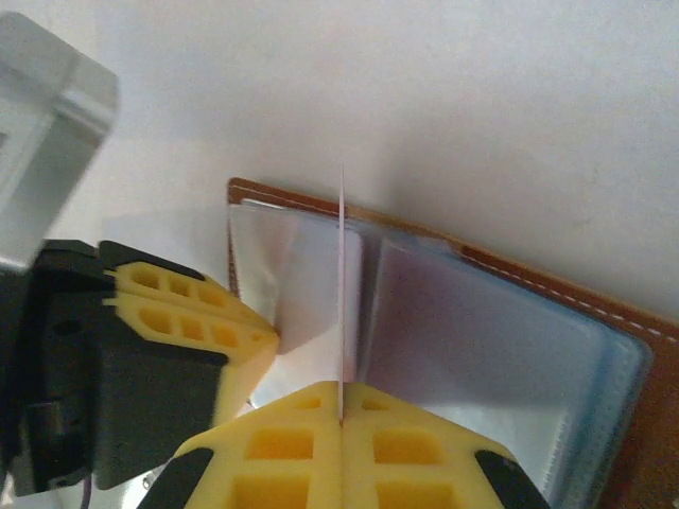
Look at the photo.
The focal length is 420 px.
### Distance of the pockets located at [477, 339] relative to point [482, 62]?
(1) 0.18 meters
(2) 0.07 meters
(3) 0.11 meters
(4) 0.30 meters
2

### Is point [482, 62] located more distant from the camera compared to point [420, 428]?
(1) No
(2) Yes
2

### The pockets located at [477, 339] closer than 0.08 meters to the lens?
(1) Yes
(2) No
2

